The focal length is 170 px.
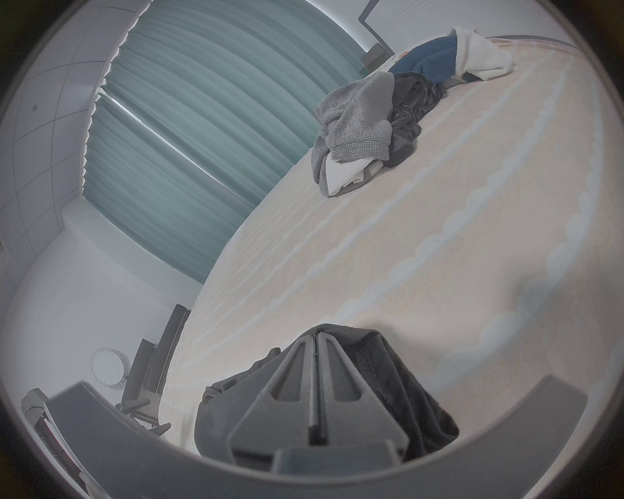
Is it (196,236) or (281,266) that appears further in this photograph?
(196,236)

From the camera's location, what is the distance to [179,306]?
1.930 meters

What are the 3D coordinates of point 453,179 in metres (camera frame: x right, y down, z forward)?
(0.134, -0.066, 0.122)

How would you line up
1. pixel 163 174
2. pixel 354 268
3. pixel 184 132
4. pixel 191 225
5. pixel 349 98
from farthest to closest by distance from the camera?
pixel 191 225 → pixel 163 174 → pixel 184 132 → pixel 349 98 → pixel 354 268

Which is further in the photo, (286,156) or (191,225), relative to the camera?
(191,225)

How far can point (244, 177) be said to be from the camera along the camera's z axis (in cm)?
143.4

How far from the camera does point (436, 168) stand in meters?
0.144

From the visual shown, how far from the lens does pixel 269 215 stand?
650 mm

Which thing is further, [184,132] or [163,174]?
[163,174]

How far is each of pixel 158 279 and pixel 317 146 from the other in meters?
2.699

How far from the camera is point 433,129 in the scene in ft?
0.594

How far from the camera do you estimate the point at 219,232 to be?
1.793m

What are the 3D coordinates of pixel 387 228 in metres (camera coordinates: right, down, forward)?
(0.075, -0.022, 0.158)

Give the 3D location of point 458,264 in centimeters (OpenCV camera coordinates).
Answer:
(9.8, 1.0, 9.1)

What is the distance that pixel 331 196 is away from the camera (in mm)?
295

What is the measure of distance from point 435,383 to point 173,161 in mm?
2053

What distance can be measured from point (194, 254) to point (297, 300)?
2349mm

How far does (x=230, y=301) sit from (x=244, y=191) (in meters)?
1.394

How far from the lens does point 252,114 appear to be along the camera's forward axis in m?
1.095

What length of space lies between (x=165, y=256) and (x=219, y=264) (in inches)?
68.45

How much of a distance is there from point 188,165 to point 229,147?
0.475m

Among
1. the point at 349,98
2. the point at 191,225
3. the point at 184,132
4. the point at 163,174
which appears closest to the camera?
the point at 349,98

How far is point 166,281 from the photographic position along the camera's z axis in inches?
75.15
